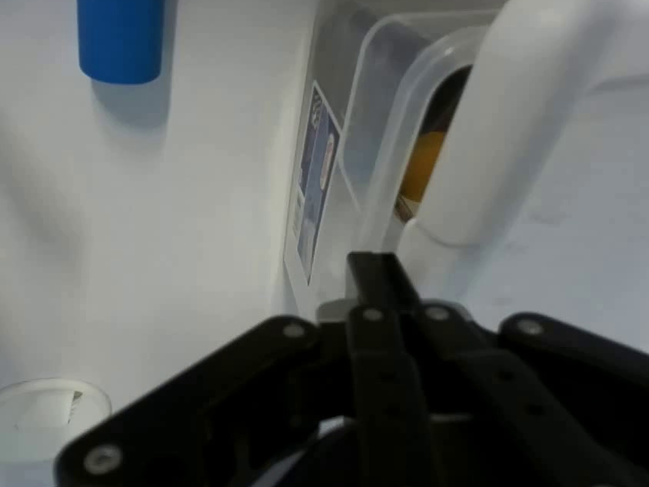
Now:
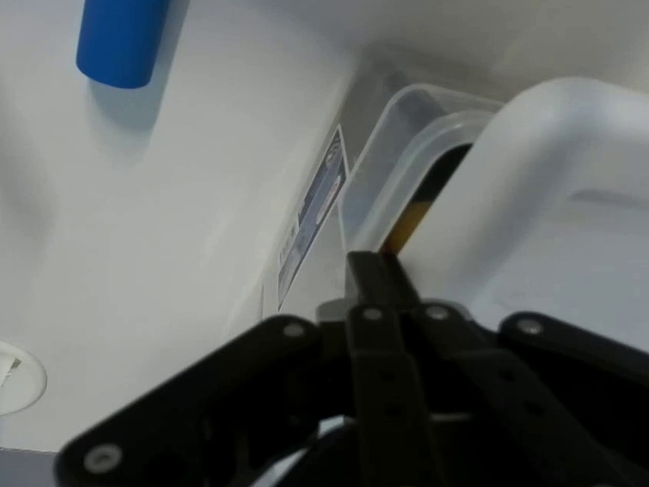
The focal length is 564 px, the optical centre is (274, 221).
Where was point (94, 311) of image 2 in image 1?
[145, 323]
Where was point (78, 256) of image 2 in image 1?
[117, 272]
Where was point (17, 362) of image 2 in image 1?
[78, 394]
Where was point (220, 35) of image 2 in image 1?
[215, 4]
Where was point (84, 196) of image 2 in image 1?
[110, 209]
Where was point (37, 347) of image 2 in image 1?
[95, 374]
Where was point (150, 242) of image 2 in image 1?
[186, 239]
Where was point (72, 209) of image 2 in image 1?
[101, 226]
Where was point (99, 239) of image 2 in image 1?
[135, 249]
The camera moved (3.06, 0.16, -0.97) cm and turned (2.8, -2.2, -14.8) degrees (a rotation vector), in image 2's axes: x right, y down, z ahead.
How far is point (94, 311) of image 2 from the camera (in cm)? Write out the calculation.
In image 1: (145, 323)
Lens distortion: small
Corrected for the turn = (145, 323) rotated by (-2.8, 2.2, 14.8) degrees = (141, 317)
Parallax in x = 141 − 94 = 47 px
Pixels from centre = 141 − 274 = -133 px
Depth = (focal length × move right − pixels from centre × move ahead) / parallax = (564 × 3.06 − (-133) × (-0.97)) / 47 = (1725.84 − 129.01) / 47 = 1596.83 / 47 = 34.0 cm
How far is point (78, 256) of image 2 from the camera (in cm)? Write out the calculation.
In image 1: (117, 272)
Lens distortion: small
Corrected for the turn = (117, 272) rotated by (-2.8, 2.2, 14.8) degrees = (128, 260)
Parallax in x = 128 − 78 = 50 px
Pixels from centre = 128 − 274 = -146 px
Depth = (focal length × move right − pixels from centre × move ahead) / parallax = (564 × 3.06 − (-146) × (-0.97)) / 50 = (1725.84 − 141.62) / 50 = 1584.22 / 50 = 31.7 cm
